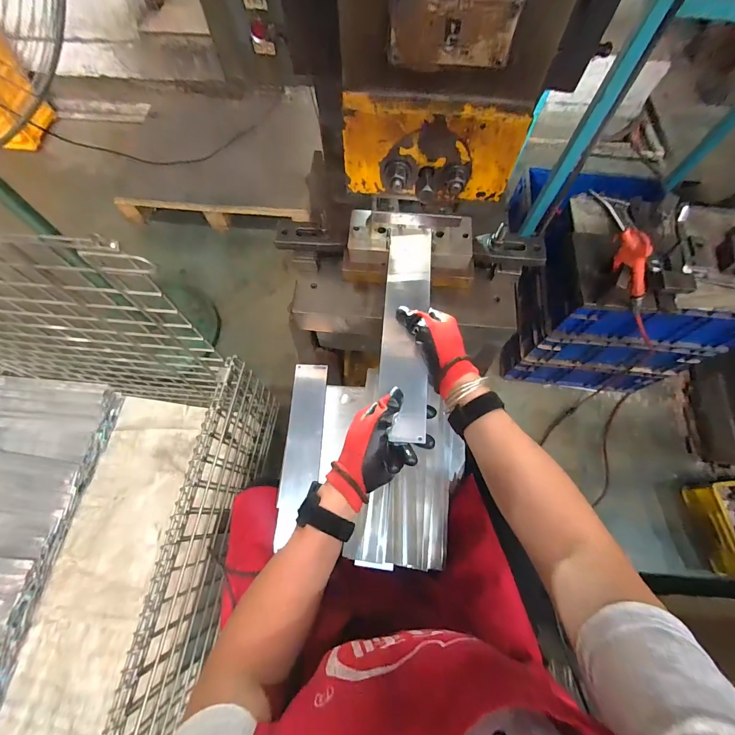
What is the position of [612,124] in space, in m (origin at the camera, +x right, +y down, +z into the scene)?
(1.027, -1.015, 1.473)

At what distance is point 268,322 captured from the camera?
143.0 cm

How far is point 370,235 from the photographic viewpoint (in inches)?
21.27

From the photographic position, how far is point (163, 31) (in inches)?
52.73

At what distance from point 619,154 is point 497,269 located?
154.4 centimetres

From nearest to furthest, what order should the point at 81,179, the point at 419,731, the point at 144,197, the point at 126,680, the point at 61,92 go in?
1. the point at 419,731
2. the point at 126,680
3. the point at 144,197
4. the point at 61,92
5. the point at 81,179

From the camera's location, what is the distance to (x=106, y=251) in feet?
1.414

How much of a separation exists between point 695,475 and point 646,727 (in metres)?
1.244

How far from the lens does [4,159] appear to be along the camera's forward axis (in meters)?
1.509

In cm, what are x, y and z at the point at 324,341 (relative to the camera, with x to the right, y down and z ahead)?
(-8.0, -4.8, 64.7)

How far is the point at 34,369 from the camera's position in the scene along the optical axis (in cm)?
94.6

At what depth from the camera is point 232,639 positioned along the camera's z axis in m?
0.312

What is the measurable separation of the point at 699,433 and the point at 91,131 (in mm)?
2819

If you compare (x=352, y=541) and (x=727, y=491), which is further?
(x=727, y=491)

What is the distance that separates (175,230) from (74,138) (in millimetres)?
947

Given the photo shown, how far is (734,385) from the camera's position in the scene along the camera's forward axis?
1186mm

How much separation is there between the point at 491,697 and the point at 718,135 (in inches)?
57.77

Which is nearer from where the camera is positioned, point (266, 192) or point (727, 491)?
point (727, 491)

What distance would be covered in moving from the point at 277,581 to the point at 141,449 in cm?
86.7

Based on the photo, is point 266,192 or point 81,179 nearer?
point 266,192

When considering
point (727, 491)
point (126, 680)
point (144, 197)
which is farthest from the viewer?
point (144, 197)

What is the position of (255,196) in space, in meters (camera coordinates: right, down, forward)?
(-0.436, -0.662, 1.371)

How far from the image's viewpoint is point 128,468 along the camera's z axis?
984 mm
